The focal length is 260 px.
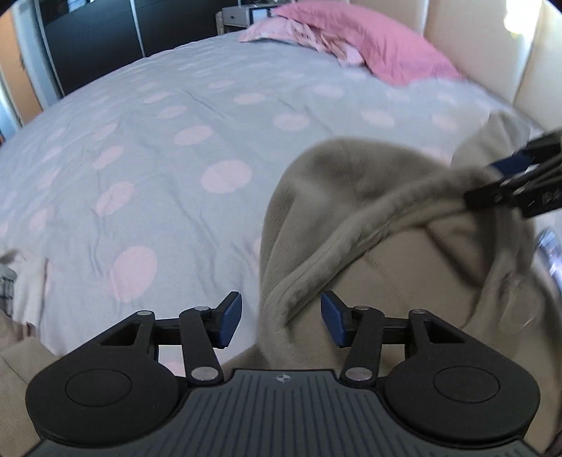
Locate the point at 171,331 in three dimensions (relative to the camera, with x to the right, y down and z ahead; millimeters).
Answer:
(-40, 36, 82)

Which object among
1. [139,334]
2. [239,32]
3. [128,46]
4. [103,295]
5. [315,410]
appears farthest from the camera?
[128,46]

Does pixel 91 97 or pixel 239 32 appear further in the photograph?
pixel 239 32

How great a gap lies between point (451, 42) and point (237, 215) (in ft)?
3.623

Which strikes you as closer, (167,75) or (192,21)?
(167,75)

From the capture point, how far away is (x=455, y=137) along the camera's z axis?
16.77 inches

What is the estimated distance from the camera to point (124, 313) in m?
0.220

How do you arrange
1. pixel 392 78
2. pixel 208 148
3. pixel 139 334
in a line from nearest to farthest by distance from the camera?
pixel 139 334 < pixel 208 148 < pixel 392 78

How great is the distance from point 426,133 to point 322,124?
21.3 centimetres

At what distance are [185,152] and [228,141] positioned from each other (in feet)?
0.239

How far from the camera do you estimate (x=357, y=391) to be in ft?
0.168

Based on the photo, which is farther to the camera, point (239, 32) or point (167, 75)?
point (239, 32)

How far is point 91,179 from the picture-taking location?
36.6 centimetres

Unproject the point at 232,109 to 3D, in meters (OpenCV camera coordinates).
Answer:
(-0.103, -0.246, 0.479)

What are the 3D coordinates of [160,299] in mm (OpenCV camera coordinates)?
(-122, 69, 232)

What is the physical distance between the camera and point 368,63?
0.637 meters

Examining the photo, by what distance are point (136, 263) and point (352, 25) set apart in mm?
893

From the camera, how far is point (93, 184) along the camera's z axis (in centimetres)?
35.7

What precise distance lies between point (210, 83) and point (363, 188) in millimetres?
585

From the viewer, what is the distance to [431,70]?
2.094 feet

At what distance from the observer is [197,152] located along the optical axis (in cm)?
38.9

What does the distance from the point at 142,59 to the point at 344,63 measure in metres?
0.974

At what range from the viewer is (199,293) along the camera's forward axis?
237mm
